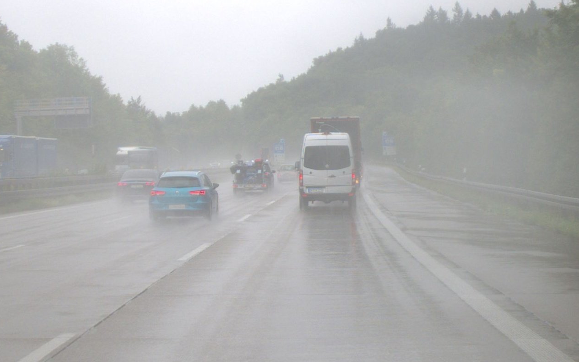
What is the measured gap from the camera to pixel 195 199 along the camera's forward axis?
4245 cm

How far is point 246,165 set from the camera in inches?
3144

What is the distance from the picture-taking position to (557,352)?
40.8 feet

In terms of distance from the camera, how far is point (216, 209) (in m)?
42.7

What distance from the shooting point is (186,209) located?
140ft

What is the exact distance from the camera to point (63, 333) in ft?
45.0

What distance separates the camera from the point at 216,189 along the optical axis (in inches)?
1685

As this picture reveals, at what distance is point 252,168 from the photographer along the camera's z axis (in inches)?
3142

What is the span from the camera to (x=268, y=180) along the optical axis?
7971 centimetres
